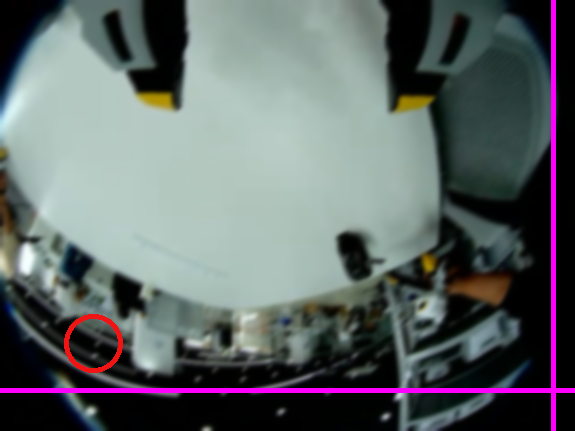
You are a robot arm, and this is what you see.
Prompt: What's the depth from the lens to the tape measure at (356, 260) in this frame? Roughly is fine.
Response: 336 mm

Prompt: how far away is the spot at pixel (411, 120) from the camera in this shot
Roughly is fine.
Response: 179 mm

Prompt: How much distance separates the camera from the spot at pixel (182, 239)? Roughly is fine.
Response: 341 mm

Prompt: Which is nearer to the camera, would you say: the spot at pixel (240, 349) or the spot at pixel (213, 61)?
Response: the spot at pixel (213, 61)

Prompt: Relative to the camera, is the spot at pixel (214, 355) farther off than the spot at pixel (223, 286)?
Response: yes

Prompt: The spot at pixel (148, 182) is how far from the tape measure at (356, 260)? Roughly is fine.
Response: 382 mm

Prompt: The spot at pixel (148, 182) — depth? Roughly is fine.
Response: 227 mm

